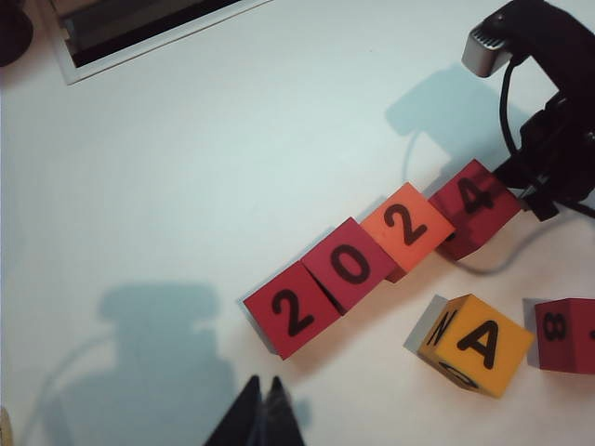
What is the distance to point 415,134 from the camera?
0.39 m

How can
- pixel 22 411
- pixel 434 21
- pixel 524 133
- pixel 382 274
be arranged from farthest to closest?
pixel 434 21 > pixel 22 411 > pixel 382 274 > pixel 524 133

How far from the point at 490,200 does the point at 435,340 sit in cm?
11.0

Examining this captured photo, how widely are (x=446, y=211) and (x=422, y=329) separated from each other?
0.10 meters

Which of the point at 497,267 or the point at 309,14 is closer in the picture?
the point at 497,267

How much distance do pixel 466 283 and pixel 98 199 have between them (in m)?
0.33

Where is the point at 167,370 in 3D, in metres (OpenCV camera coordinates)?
(-0.109, 0.116, 0.337)

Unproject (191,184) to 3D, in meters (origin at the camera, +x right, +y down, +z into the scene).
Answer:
(-0.102, -0.036, 0.379)

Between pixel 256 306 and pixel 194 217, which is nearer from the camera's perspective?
pixel 256 306

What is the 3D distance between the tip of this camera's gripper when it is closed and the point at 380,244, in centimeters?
22.5

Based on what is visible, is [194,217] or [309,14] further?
[309,14]

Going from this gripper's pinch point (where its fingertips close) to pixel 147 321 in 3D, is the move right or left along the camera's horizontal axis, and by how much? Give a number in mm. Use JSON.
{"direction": "left", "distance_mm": 120}

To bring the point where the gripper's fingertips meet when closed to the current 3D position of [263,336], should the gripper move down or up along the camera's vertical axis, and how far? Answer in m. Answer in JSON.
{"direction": "down", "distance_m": 0.053}

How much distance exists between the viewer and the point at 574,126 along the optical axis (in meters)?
0.25

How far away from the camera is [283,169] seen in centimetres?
38.0

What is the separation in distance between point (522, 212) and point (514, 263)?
0.05 meters

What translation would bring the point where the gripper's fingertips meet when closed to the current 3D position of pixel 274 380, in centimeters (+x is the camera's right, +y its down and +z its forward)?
(-1.4, 8.2, 23.0)

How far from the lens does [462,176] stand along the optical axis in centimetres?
31.8

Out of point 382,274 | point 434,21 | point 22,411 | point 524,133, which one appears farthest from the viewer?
point 434,21

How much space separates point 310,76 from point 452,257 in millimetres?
213

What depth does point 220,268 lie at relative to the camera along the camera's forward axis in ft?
1.17

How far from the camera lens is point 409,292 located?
348 mm

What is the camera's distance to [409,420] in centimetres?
32.2

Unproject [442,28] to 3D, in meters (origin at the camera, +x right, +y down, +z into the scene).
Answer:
(0.133, -0.191, 0.414)

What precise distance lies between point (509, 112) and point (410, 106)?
9.0 cm

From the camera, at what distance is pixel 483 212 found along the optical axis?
1.014 ft

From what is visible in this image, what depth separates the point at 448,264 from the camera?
0.35 m
